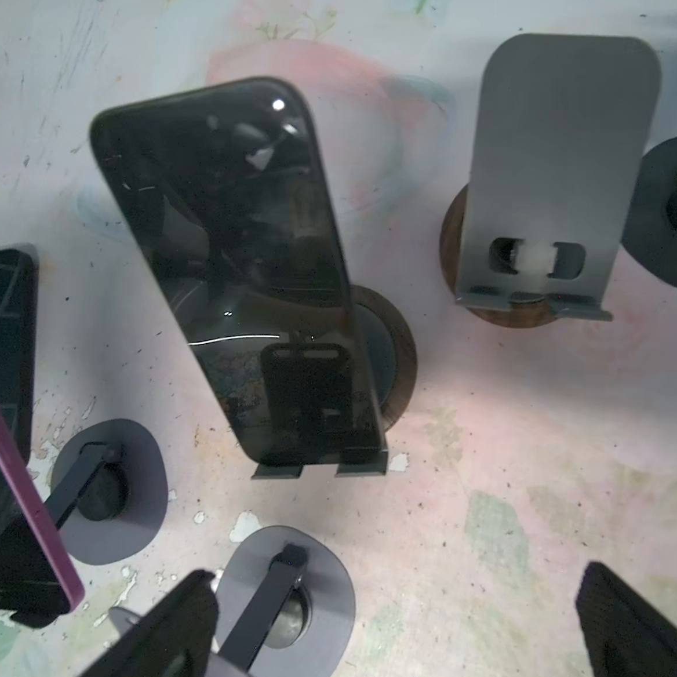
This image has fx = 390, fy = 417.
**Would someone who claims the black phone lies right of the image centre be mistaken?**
yes

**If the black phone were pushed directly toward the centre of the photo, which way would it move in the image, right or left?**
right

